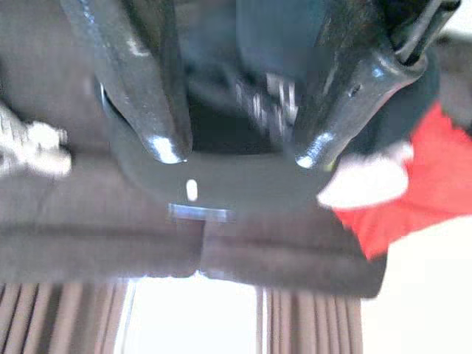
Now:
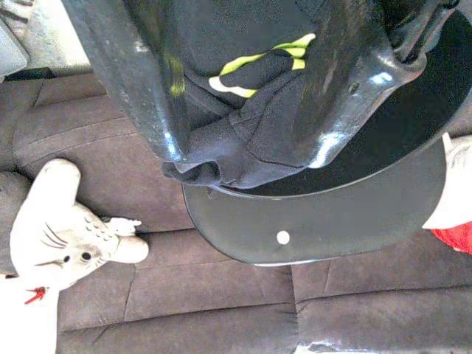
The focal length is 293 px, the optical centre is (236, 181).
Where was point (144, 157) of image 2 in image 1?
[78, 71]
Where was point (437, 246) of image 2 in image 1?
[332, 217]
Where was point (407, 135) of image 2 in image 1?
hidden
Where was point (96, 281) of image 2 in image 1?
[8, 181]
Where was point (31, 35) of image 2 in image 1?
out of view
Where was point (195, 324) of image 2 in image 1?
[106, 239]
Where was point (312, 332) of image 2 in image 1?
[211, 264]
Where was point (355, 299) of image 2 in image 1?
[254, 245]
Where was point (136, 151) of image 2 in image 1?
[69, 62]
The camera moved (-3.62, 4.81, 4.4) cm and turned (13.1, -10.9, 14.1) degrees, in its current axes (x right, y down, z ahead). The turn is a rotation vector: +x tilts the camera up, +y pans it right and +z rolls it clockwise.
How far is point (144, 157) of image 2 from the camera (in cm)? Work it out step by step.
In image 1: (78, 71)
Lens distortion: small
Corrected for the turn = (78, 71) rotated by (-13.1, 10.9, -14.1) degrees = (137, 177)
Disparity in y = 177 − 157 = 20 px
Pixels from centre = 177 − 181 = -4 px
Depth = (focal length × move down − pixels from centre × move ahead) ÷ disparity = (293 × 4.81 − (-4) × 4.4) ÷ 20 = (1409.33 − (-17.6)) ÷ 20 = 1426.93 ÷ 20 = 71.3 cm
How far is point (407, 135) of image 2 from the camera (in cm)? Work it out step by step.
In image 1: hidden, so can't triangulate
Depth ≈ 35.3 cm
